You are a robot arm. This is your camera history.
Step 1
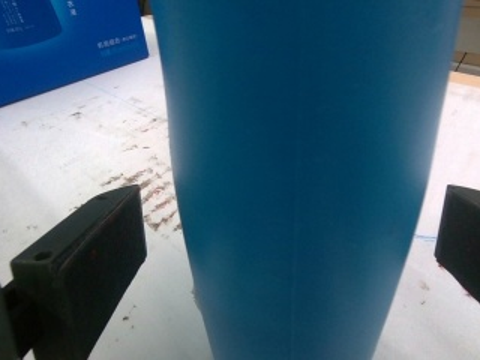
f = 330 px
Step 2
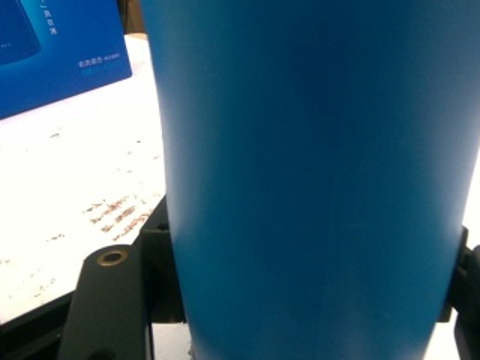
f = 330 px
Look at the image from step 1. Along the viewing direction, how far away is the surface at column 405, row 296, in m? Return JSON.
{"value_m": 0.145}
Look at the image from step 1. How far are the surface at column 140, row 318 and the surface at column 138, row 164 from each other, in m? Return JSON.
{"value_m": 0.111}
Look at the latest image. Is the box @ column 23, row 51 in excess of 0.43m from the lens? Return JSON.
{"value": false}
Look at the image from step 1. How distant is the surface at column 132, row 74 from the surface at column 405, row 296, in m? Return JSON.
{"value_m": 0.320}
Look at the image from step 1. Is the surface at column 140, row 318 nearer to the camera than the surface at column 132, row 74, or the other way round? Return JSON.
{"value": "surface at column 140, row 318"}
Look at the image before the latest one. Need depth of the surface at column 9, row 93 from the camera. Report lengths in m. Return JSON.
{"value_m": 0.306}
